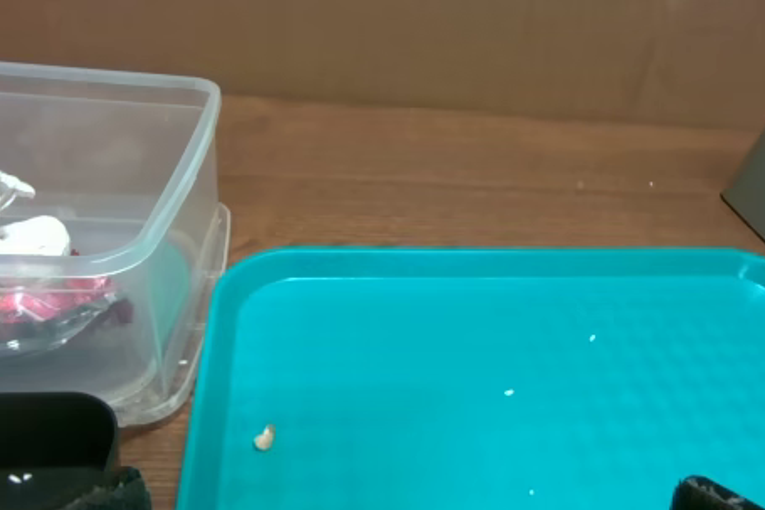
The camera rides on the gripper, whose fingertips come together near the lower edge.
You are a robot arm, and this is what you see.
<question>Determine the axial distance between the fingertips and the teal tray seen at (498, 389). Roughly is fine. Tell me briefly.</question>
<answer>That'd be 182 mm.</answer>
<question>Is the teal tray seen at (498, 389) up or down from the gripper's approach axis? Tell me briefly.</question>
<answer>It's down in the gripper's frame.</answer>
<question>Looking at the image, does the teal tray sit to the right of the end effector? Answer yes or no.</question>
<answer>yes</answer>
